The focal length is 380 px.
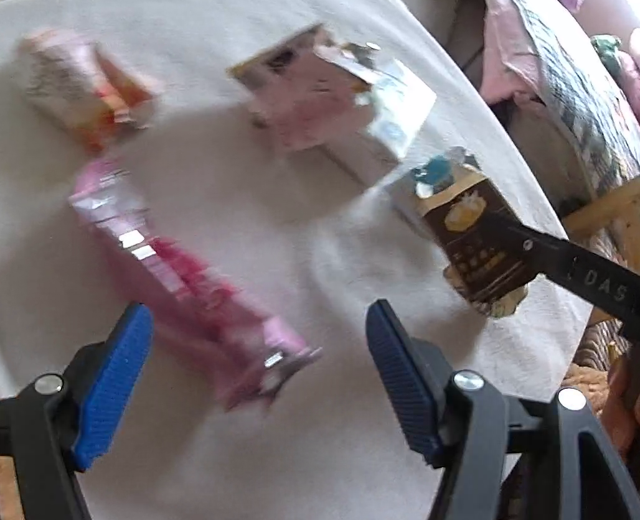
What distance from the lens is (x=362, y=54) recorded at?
22.9cm

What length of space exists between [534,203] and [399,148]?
24.8 centimetres

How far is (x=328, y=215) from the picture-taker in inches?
9.90

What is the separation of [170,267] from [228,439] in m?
0.095

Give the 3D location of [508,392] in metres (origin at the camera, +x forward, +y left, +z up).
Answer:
(0.283, -0.161, -0.115)

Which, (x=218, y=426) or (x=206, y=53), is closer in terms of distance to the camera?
(x=218, y=426)

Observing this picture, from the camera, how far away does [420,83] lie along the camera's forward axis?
298 mm

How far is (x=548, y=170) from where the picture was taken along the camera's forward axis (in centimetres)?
63.0

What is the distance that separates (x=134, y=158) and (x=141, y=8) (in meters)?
0.152

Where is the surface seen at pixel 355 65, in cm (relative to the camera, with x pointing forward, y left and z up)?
(21.3, -2.5, 11.8)

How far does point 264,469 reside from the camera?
7.15 inches

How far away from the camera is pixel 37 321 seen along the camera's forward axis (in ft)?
0.488

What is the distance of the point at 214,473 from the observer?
0.169 meters

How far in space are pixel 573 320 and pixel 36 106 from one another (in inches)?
21.06

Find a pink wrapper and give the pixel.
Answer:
(189,278)

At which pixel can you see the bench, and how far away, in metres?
(202, 470), 0.167 metres

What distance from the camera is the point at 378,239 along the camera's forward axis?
0.870ft

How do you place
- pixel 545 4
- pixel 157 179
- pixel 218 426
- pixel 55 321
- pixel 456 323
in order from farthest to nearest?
pixel 545 4, pixel 456 323, pixel 157 179, pixel 218 426, pixel 55 321

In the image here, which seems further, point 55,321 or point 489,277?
point 489,277
